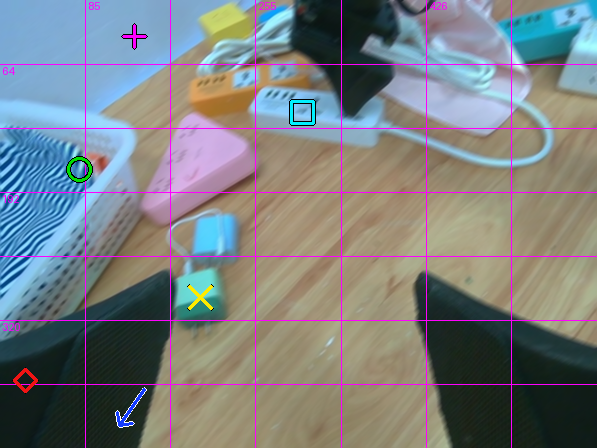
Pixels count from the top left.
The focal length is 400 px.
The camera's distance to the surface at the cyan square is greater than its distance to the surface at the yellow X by 5 inches.
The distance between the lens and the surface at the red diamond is 3 inches.
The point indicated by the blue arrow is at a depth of 4 inches.
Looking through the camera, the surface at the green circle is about 17 inches away.
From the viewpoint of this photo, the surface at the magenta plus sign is 24 inches away.
